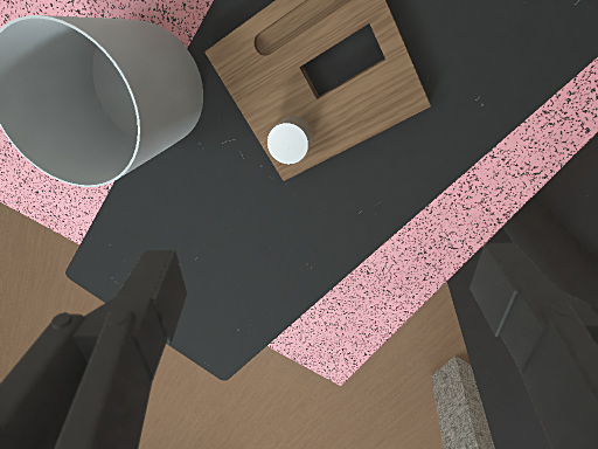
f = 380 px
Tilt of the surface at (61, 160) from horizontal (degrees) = 90
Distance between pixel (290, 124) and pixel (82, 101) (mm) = 204
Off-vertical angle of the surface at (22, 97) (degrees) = 0
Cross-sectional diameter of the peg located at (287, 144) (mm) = 35
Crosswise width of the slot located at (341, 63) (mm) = 30
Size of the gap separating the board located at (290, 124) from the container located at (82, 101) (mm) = 19
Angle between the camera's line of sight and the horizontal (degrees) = 61
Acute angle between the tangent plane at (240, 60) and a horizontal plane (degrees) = 0
